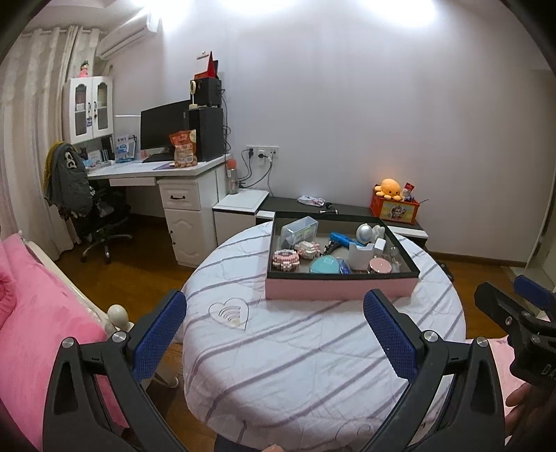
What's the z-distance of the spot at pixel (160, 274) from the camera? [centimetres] 138.9 centimetres.
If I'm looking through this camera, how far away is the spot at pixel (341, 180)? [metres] 1.507 metres.
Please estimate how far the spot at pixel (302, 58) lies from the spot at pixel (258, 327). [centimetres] 160.7 centimetres.
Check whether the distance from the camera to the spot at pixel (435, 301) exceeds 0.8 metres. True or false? False.
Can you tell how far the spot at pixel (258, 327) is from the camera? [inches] 11.6 inches.
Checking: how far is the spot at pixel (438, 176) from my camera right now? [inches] 50.9 inches.
